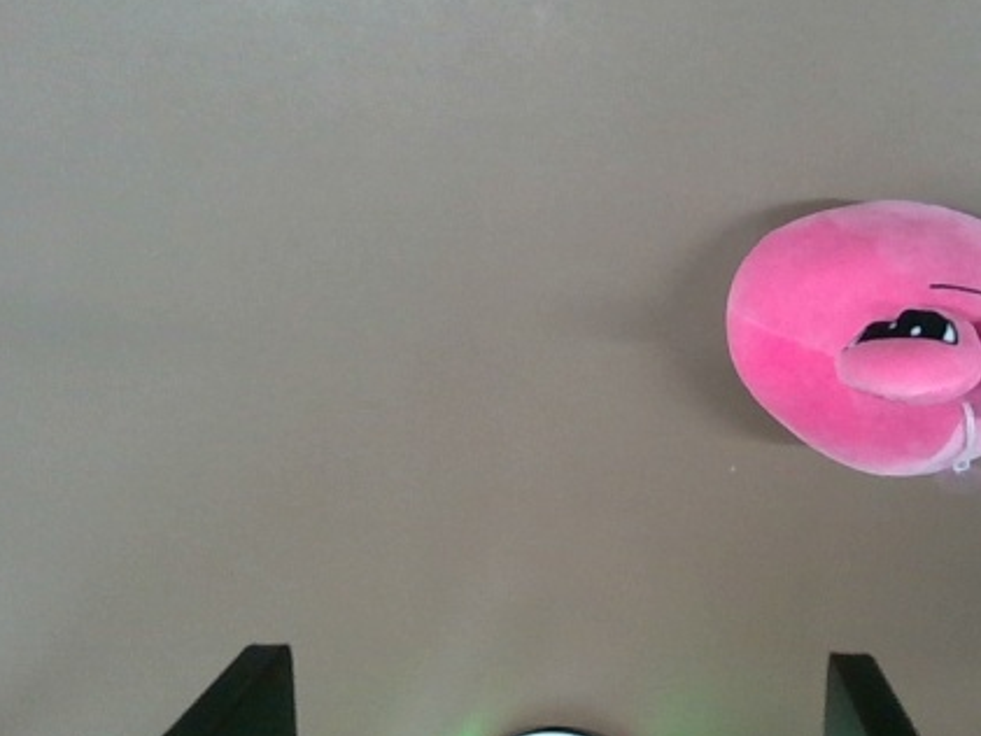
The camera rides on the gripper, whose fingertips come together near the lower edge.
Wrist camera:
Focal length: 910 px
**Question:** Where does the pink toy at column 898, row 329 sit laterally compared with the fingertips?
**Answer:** right: 14.0 centimeters

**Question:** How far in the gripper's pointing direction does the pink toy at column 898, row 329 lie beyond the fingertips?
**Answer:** around 26.0 centimeters

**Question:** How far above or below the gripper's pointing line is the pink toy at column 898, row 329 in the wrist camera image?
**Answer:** up: 5.8 centimeters

